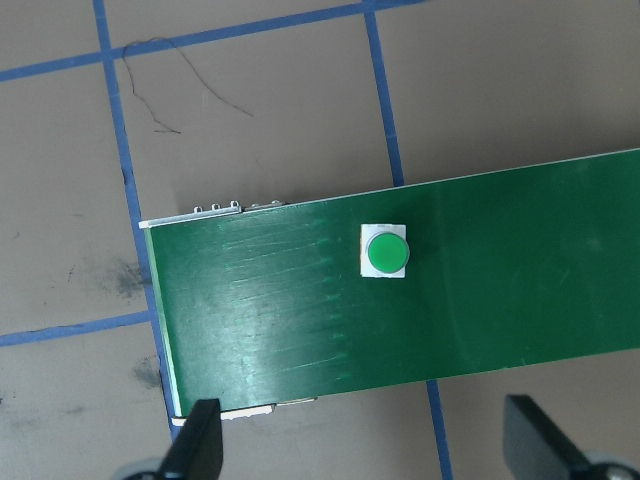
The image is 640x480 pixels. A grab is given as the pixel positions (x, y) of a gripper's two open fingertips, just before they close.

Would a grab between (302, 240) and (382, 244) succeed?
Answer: No

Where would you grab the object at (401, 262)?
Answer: [[350, 250], [418, 250]]

